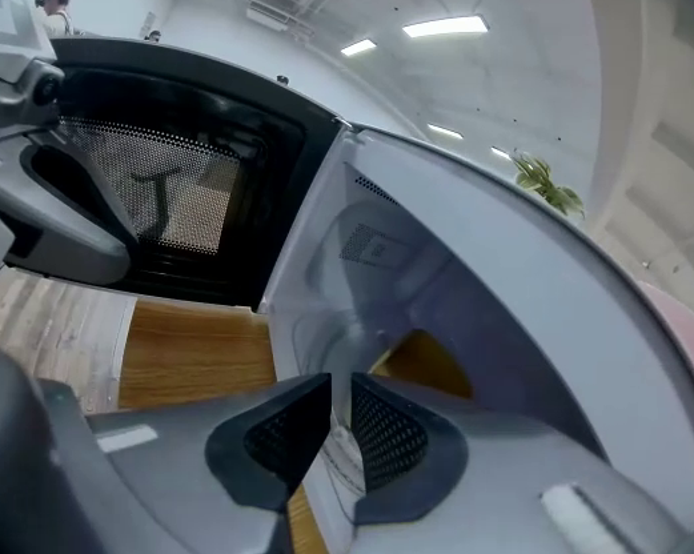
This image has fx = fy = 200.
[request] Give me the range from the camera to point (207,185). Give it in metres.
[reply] Maybe 0.145 metres.
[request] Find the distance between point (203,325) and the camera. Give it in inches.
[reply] About 8.0 inches from the camera.
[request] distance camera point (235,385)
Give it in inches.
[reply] Somewhere near 7.1 inches.
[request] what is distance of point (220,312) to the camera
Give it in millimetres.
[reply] Looks like 227 millimetres.
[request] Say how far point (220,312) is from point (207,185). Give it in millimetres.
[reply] They're about 154 millimetres apart.
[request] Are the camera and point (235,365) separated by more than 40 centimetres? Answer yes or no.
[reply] No
